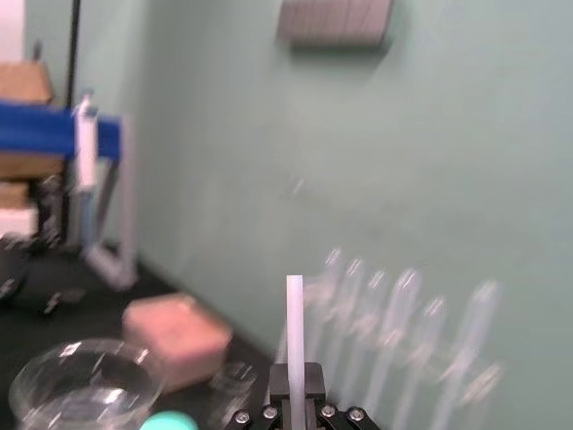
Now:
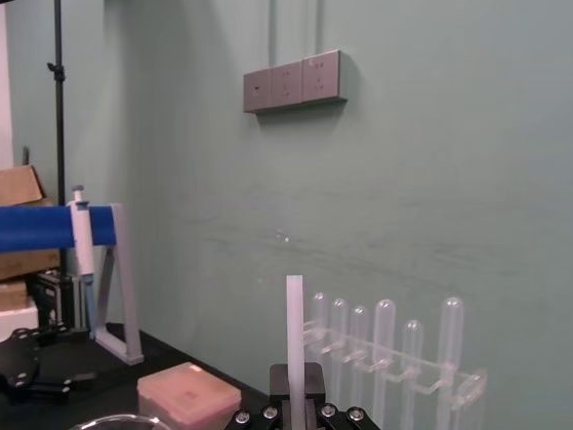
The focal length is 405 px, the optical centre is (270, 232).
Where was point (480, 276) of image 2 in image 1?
[494, 258]
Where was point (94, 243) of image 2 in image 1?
[99, 155]
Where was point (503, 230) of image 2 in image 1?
[532, 215]
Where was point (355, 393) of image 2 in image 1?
[354, 364]
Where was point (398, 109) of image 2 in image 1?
[447, 63]
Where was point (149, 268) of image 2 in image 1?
[152, 190]
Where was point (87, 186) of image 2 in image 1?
[98, 91]
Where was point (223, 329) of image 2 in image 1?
[219, 265]
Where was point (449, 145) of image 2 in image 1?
[495, 113]
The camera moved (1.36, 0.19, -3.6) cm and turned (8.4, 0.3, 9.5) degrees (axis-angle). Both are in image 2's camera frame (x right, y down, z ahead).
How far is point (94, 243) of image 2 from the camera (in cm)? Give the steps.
Same point in image 1: (99, 155)
Lens distortion: small
Without the rotation = (99, 155) rotated by (-8.4, -0.3, -9.5) degrees = (93, 244)
Parallax in x = 93 - 94 = -1 px, too small to triangulate
Estimated depth ≈ 69.5 cm
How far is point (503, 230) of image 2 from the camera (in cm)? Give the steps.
Same point in image 1: (532, 215)
Lens distortion: small
Without the rotation = (532, 215) rotated by (-8.4, -0.3, -9.5) degrees = (527, 231)
Parallax in x = 527 - 503 = 24 px
Pixels from centre = 527 - 270 = 257 px
Depth = (focal length × move right - pixels from centre × move ahead) / parallax = (405 × 1.36 - 257 × (-3.6)) / 24 = (550.8 - (-925.2)) / 24 = 1476 / 24 = 61.5 cm
